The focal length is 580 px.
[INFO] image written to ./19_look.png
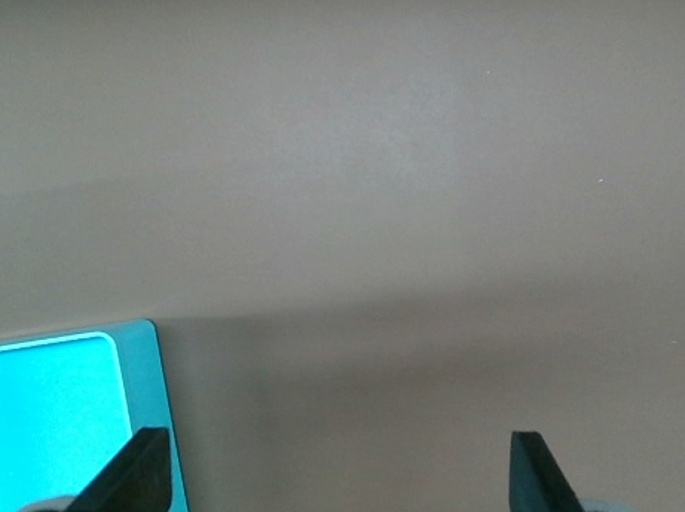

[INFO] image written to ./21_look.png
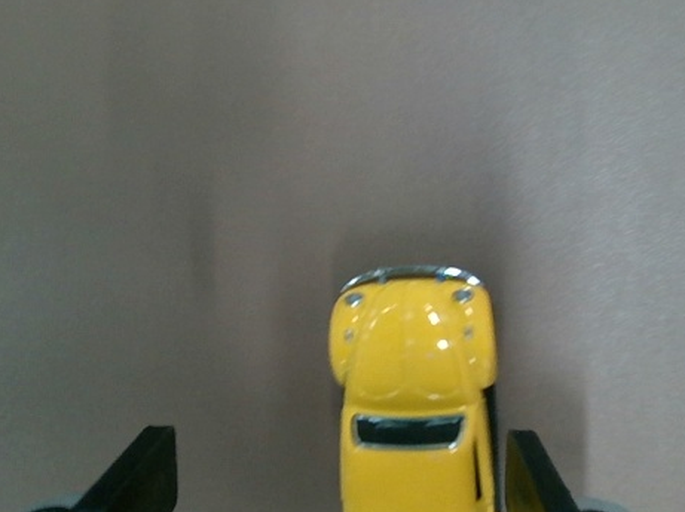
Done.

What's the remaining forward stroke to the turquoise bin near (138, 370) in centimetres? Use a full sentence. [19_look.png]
The forward distance from the fingertips along the tool axis to the turquoise bin near (138, 370) is 33.0 centimeters.
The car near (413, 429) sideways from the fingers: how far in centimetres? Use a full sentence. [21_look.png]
Lining my fingers up with the car near (413, 429) takes a sideways move of 1.9 centimeters right.
